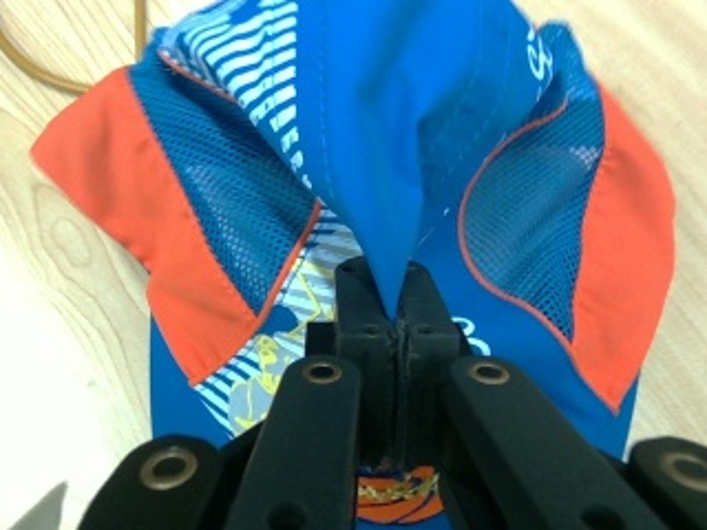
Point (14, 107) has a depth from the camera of 21 cm.
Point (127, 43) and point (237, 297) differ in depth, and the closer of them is point (237, 297).
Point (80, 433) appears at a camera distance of 18 cm.
